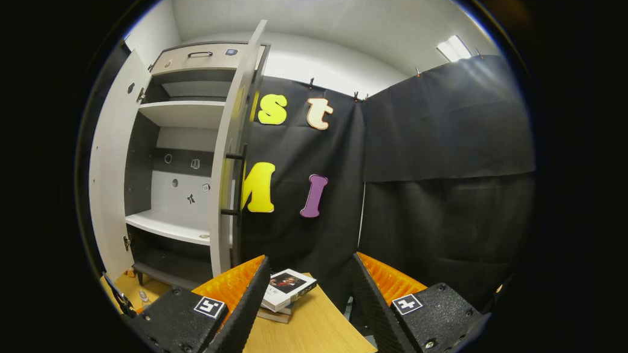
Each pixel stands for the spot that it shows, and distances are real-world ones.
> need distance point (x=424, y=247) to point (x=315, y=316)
0.621m
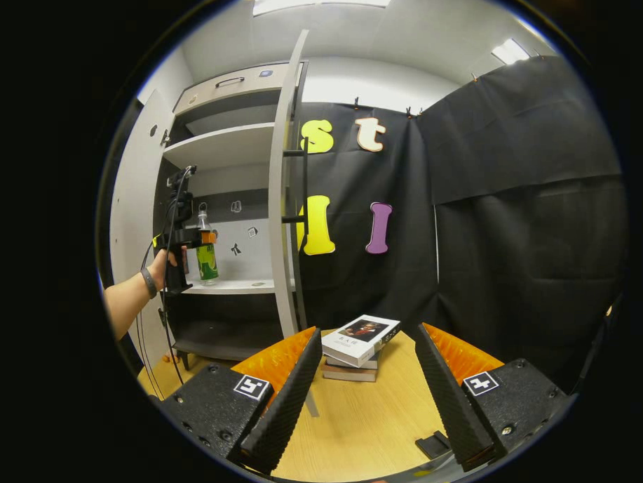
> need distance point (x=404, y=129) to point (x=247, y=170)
0.930m
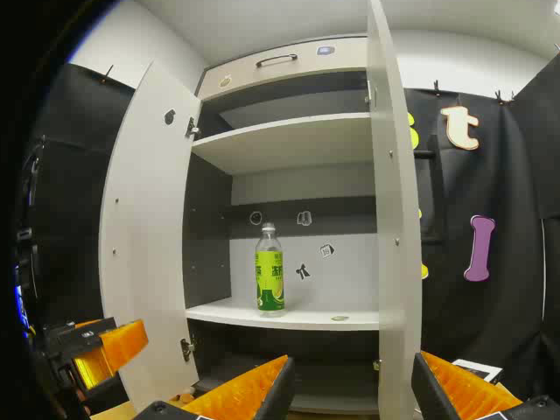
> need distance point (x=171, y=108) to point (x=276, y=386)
0.786m
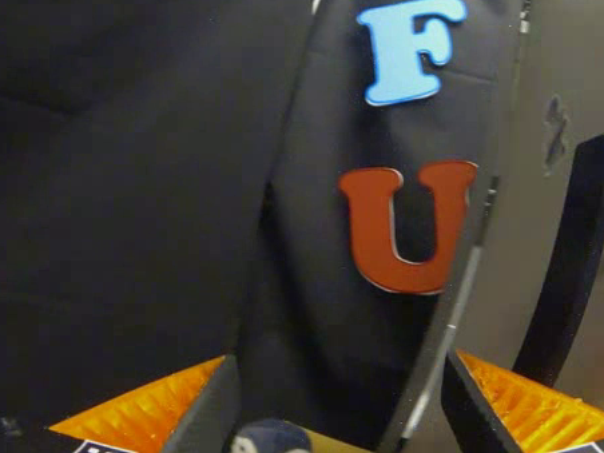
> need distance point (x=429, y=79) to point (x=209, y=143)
0.541m
